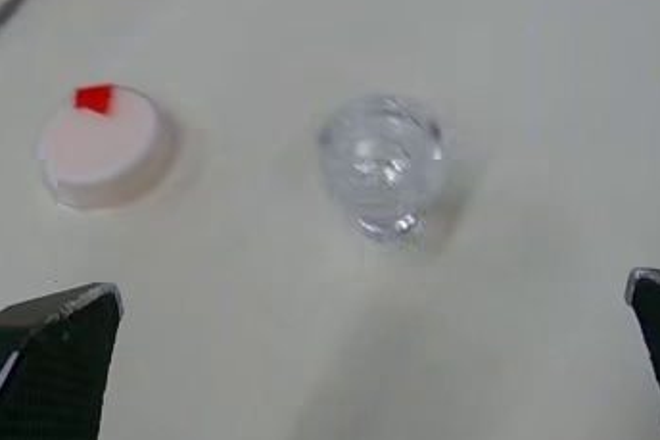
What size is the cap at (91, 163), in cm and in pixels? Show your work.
True size: about 3.9 cm
Edges: (59, 202), (148, 98)
Apparent size = sqrt((148 - 59)^2 + (202 - 98)^2) = 137 px
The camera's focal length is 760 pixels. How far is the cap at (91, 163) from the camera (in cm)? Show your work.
Depth = focal length * true size / apparent size = 760 * 3.9 / 137 = 21.6 cm
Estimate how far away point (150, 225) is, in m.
0.201
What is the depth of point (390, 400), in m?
0.162
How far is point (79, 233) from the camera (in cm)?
20.4
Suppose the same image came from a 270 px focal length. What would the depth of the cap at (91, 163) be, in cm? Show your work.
Depth = focal length * true size / apparent size = 270 * 3.9 / 137 = 7.7 cm
